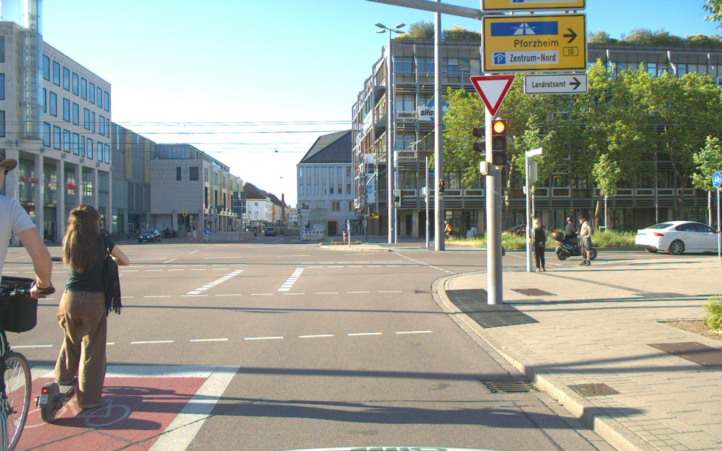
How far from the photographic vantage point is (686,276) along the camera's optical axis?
15.5m

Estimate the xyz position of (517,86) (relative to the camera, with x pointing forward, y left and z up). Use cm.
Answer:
(1153, -286, 246)

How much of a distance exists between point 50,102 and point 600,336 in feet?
238

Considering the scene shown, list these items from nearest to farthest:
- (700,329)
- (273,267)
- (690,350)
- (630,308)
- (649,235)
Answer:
(690,350), (700,329), (630,308), (273,267), (649,235)

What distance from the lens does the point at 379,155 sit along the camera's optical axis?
7333 cm

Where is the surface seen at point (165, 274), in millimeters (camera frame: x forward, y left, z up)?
(17555, 5824, -1468)

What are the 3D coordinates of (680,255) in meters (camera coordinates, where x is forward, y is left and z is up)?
(23.99, -12.39, -1.28)

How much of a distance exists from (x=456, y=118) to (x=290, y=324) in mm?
50529

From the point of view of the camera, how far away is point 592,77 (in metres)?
11.0

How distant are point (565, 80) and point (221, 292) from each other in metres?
8.04

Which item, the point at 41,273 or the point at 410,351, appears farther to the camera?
the point at 410,351

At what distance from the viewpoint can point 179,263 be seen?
73.3 feet

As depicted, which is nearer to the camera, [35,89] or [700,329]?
[700,329]

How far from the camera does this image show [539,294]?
12.5m

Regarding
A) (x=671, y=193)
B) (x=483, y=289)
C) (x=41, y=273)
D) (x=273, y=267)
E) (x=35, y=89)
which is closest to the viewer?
(x=41, y=273)

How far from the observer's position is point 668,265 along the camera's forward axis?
764 inches

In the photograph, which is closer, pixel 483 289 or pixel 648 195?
pixel 483 289

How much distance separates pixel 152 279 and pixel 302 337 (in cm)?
950

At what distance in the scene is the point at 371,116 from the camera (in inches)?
2649

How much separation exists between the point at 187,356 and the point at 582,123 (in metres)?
67.5

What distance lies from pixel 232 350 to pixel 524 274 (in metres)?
11.7

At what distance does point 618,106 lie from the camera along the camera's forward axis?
6407 centimetres

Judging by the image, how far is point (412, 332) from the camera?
8.55 metres
